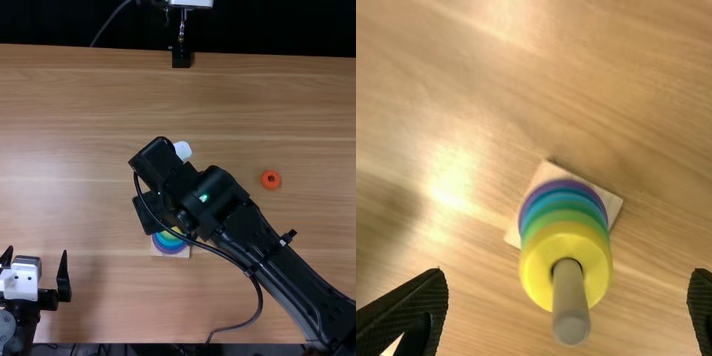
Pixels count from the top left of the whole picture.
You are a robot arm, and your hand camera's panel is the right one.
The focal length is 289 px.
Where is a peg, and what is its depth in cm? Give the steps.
Pixel: (570, 297)
Opposite edges: (553, 302), (587, 301)
Size in pixels = √((587 - 553)² + (302 - 301)²) = 34 px
True size ≈ 1.4 cm
Depth = focal length × true size / size in pixels = 289 × 1.4 / 34 = 11.9 cm
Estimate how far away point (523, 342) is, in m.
0.30
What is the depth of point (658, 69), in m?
0.27
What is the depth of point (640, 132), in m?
0.28
